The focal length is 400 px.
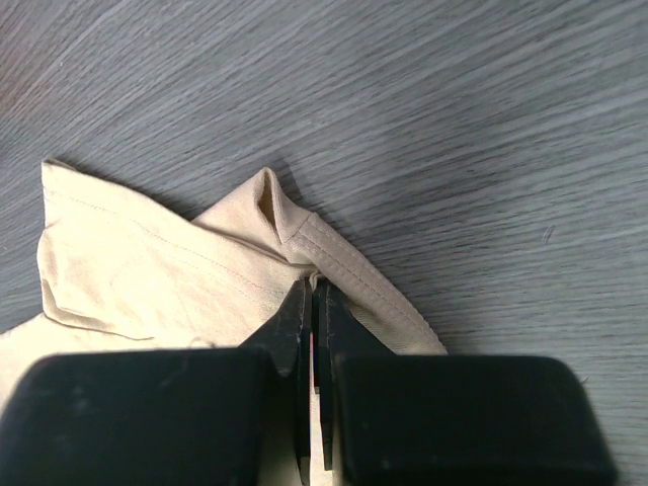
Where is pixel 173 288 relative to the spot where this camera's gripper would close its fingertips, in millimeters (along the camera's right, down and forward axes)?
(-67, 3, 33)

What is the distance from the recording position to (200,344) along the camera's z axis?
187 mm

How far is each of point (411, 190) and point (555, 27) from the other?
5.4cm

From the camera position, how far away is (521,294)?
0.120 meters

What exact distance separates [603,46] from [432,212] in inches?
2.28

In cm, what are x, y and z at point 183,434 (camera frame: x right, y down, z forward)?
(-1.1, 1.5, 3.0)

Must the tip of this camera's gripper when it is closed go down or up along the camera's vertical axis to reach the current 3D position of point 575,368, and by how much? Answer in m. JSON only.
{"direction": "down", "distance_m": 0.021}

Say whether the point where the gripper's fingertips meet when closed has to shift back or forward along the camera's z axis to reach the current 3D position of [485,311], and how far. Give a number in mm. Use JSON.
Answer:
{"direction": "back", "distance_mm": 22}

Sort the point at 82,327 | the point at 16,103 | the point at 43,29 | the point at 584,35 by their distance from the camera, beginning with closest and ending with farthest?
the point at 584,35 < the point at 43,29 < the point at 16,103 < the point at 82,327

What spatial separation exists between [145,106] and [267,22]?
0.069 metres

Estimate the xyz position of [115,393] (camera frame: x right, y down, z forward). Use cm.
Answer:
(-1.7, 1.2, 3.2)

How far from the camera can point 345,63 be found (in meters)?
0.119

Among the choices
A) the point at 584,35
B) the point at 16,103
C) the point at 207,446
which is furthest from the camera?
the point at 16,103

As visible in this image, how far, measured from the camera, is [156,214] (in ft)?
0.575

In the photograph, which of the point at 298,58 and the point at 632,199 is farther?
the point at 298,58

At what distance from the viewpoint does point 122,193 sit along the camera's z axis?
182 millimetres

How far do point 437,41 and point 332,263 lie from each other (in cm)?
7.6

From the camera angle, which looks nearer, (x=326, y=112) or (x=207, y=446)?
(x=207, y=446)

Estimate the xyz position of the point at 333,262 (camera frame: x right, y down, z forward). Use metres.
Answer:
(0.003, 0.007, 0.140)

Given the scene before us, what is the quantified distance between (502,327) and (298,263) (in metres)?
0.074

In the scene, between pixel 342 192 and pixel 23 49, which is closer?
pixel 342 192

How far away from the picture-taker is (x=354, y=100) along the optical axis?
122mm

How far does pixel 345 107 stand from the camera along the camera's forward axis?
0.124m

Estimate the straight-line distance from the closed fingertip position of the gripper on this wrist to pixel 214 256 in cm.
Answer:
4.9

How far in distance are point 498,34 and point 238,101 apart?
0.282 feet

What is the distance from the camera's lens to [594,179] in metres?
0.101

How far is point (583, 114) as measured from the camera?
97 mm
